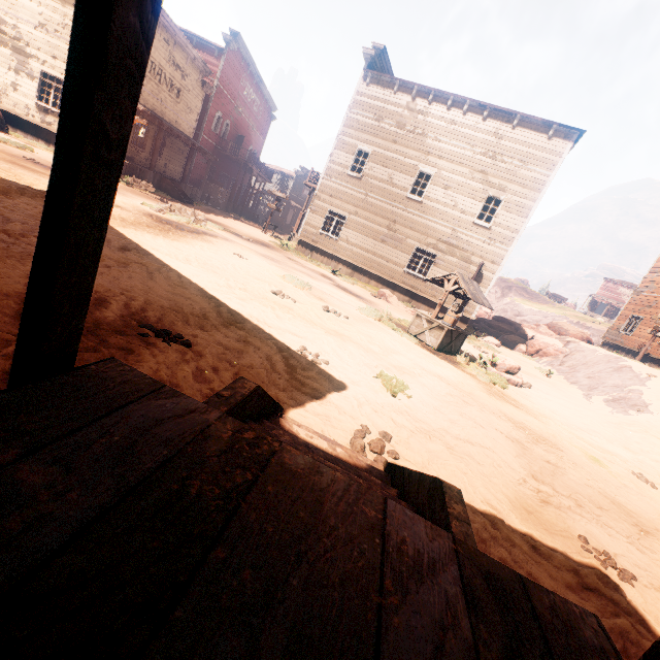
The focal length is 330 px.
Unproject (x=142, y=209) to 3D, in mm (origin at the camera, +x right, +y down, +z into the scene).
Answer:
(-6337, -4067, 11172)

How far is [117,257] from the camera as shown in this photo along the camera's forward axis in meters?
5.43

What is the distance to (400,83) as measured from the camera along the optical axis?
1862 cm

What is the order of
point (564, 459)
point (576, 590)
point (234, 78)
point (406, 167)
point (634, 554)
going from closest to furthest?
point (576, 590)
point (634, 554)
point (564, 459)
point (406, 167)
point (234, 78)

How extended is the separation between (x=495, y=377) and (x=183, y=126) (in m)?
26.5

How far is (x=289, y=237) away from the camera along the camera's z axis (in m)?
26.5

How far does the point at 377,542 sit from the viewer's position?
99 cm

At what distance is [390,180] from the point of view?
1939 centimetres

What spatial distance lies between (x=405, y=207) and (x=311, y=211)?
597cm

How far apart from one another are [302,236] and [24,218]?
56.7 ft

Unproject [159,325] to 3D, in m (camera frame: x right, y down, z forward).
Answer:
(-1.97, -0.05, 3.81)

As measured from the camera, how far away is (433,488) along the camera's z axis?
1678mm

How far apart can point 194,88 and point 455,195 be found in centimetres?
1973

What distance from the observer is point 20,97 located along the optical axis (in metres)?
16.2

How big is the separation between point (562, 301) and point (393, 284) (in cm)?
5371

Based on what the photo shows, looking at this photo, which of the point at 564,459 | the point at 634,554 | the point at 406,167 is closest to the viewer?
the point at 634,554

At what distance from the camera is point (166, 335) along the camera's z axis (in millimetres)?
3613

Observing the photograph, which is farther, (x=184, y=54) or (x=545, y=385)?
(x=184, y=54)

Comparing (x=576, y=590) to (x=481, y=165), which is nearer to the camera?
(x=576, y=590)

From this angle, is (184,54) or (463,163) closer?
(463,163)

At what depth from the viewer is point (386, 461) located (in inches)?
115

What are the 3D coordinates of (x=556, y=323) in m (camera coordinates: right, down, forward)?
(16.89, -0.50, 24.62)

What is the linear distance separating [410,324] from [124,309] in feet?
28.5
